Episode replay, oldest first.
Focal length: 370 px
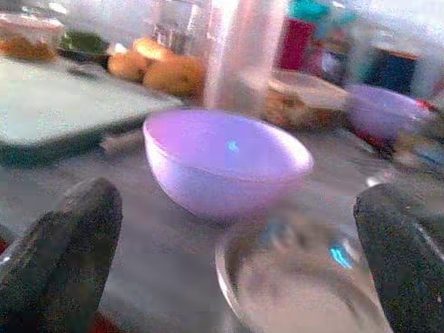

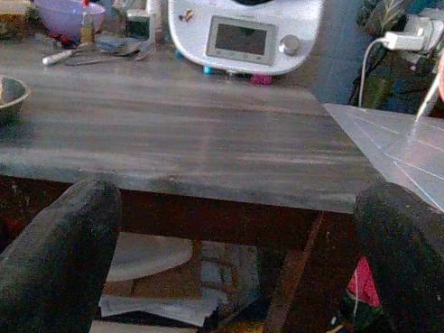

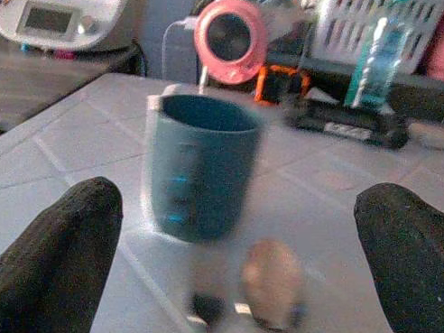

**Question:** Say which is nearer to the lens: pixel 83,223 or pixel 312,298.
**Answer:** Pixel 83,223

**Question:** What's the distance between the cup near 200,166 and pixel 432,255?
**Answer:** 0.159 m

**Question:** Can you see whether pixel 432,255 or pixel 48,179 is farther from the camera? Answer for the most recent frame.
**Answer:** Pixel 48,179

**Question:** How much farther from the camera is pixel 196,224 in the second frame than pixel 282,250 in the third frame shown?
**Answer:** 0.120 m

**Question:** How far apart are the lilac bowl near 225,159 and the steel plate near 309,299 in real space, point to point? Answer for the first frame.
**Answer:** 0.157 m

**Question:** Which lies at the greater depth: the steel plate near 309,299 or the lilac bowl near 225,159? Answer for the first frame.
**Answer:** The lilac bowl

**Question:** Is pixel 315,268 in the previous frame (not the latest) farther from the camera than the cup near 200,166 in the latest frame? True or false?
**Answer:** True

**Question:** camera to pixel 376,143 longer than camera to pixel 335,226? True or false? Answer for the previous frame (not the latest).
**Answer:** True

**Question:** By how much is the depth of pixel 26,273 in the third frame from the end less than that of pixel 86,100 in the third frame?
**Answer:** 0.464 m

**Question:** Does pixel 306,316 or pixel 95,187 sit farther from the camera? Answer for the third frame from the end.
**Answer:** Pixel 306,316

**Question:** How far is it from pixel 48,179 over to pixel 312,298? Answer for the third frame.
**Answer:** 0.231 m

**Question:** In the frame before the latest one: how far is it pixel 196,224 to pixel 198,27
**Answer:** 0.417 m

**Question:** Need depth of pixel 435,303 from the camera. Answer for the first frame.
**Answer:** 0.066 m

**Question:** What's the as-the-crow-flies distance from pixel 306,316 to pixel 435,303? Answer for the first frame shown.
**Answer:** 0.166 m

